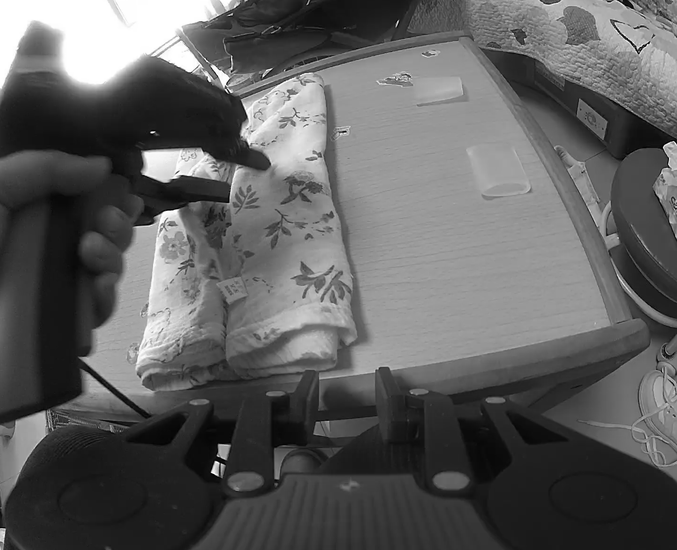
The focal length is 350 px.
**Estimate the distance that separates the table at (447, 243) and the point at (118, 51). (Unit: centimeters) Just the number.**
281.2

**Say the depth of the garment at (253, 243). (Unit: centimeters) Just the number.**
22.4

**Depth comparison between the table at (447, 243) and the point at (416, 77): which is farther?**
point at (416, 77)

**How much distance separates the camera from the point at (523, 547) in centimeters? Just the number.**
3.4

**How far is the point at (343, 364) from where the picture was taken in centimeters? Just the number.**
18.4

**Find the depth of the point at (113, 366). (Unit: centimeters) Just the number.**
24.5

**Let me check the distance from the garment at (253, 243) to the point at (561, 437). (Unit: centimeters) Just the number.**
20.1

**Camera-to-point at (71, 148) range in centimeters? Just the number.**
11.1

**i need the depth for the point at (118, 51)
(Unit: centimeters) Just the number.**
178.9

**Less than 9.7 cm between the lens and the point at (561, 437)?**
Yep.

